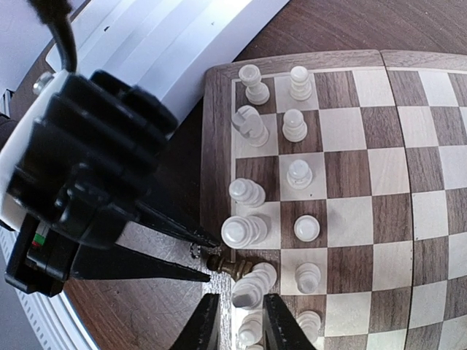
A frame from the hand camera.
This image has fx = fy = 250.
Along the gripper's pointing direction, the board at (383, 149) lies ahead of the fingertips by 8 centimeters.
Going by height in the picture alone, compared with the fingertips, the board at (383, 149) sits higher.
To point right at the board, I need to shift 9 centimeters right and 4 centimeters up.
